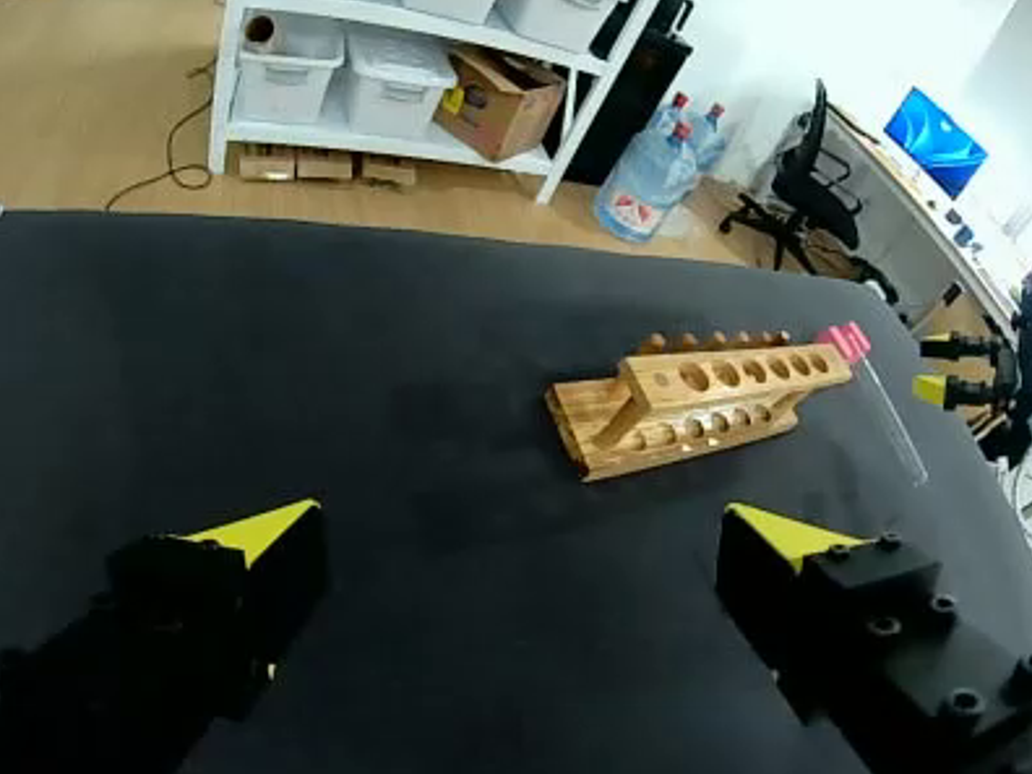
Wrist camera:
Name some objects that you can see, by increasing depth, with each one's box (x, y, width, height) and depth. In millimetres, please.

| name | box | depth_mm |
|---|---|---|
| wooden test tube rack | [545, 331, 307, 149] | 288 |
| white storage bin | [232, 18, 112, 104] | 1334 |
| white storage bin | [347, 31, 109, 107] | 1424 |
| cardboard box | [237, 143, 60, 37] | 1483 |
| white metal shelf | [229, 86, 323, 91] | 1493 |
| cardboard box | [297, 149, 57, 31] | 1569 |
| cardboard box | [435, 47, 131, 115] | 1590 |
| large plastic water bottle | [594, 122, 104, 120] | 1824 |
| black office chair | [719, 81, 180, 224] | 2032 |
| computer monitor | [886, 89, 102, 109] | 2149 |
| large plastic water bottle | [691, 102, 36, 73] | 2224 |

